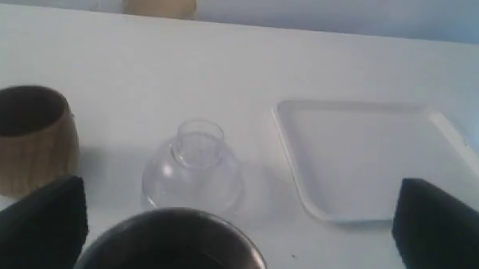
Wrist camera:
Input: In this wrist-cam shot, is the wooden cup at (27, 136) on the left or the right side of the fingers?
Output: left
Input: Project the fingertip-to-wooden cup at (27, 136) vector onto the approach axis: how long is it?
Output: around 159 millimetres
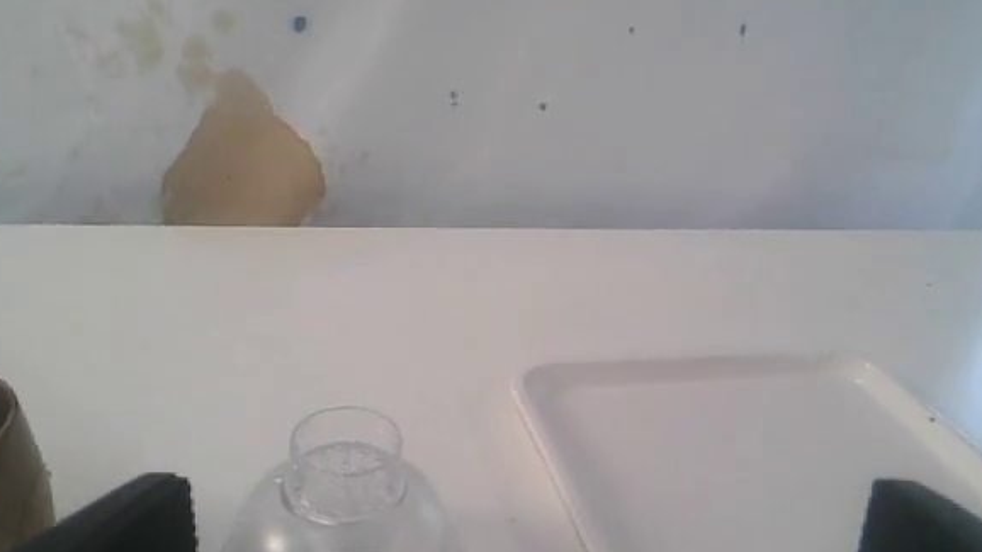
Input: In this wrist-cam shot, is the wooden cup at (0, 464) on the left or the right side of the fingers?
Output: left
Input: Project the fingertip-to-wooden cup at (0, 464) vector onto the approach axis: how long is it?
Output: around 134 millimetres
